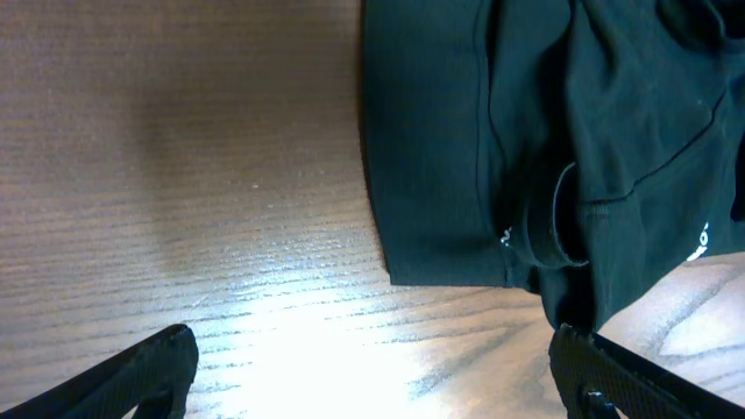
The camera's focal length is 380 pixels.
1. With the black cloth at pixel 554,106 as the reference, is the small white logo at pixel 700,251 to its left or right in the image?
right
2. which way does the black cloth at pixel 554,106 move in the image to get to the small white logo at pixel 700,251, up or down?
down
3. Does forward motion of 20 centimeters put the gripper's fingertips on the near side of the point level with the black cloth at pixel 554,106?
no
